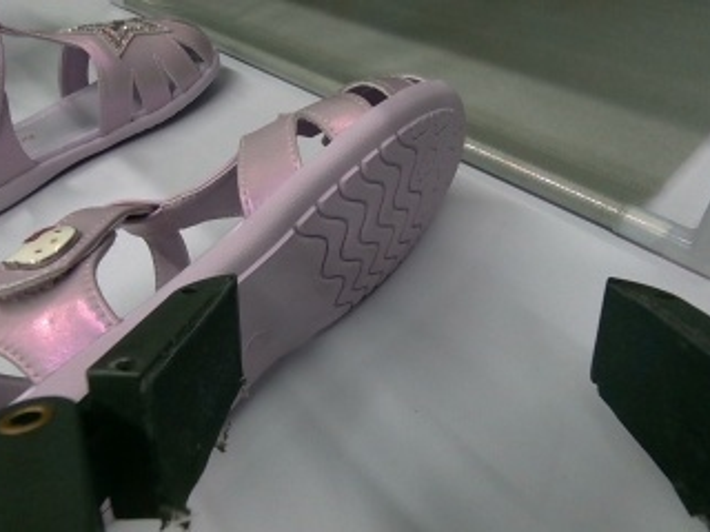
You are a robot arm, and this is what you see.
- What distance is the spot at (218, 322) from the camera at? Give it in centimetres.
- About 8.2 cm from the camera.
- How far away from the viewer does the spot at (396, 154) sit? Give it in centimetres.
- 13.0 cm, roughly.
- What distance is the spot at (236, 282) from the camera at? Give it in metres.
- That's 0.089 m.
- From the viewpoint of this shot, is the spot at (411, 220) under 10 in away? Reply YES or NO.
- YES
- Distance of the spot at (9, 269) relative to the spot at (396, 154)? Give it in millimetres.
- Around 100 mm, point to point.
